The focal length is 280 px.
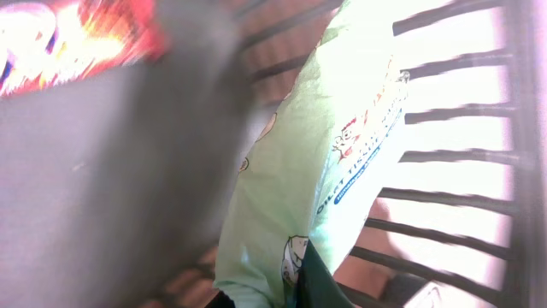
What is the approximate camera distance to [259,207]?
7.2 centimetres

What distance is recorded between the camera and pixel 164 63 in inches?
10.26

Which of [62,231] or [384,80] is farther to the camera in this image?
[62,231]

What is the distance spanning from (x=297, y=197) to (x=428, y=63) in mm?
182

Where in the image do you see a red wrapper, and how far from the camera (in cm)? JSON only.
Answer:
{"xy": [77, 38], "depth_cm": 20.3}

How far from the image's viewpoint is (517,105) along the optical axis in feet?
0.59

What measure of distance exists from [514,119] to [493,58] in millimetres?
43

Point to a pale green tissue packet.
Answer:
(333, 162)

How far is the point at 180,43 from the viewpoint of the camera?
272 mm

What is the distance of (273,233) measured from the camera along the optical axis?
69mm

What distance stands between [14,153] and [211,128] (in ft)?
0.51

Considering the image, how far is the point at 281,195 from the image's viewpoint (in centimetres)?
7.2

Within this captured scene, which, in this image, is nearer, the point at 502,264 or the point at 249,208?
the point at 249,208

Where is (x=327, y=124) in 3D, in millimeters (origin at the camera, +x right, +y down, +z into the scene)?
(15, -8, 80)

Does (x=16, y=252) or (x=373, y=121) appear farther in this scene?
(x=16, y=252)

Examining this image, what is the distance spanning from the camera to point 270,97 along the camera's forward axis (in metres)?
0.30

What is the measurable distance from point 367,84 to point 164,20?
0.771ft

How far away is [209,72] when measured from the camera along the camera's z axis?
0.966ft

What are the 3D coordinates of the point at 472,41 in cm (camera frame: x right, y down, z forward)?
(12.8, -7.3, 17.9)
